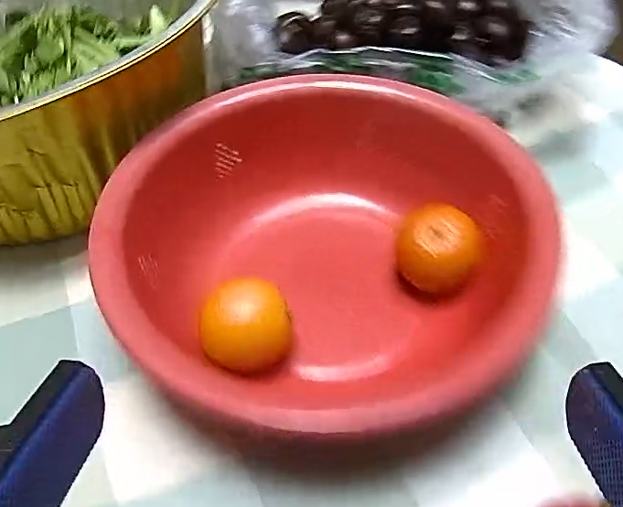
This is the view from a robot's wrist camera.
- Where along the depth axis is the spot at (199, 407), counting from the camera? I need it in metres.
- Close to 0.171 metres.
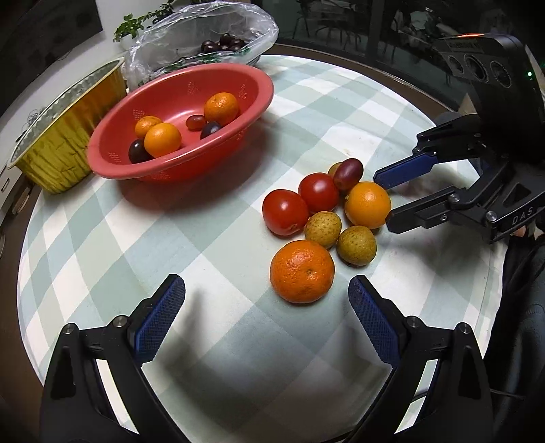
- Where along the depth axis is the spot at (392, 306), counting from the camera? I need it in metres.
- Close to 0.076 metres.
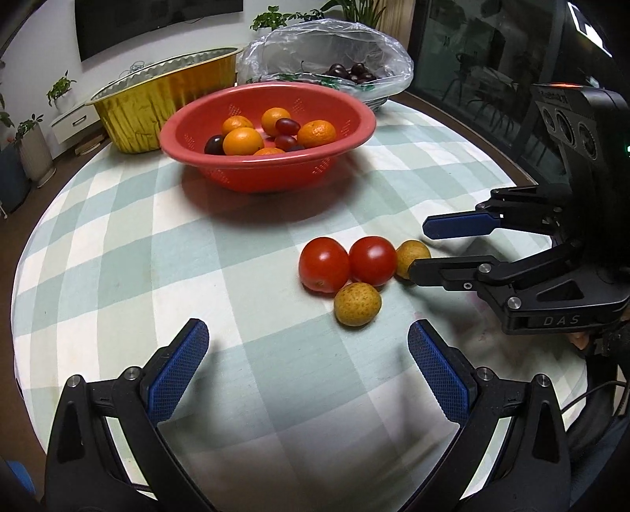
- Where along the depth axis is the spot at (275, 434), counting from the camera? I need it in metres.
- Close to 0.098 metres.
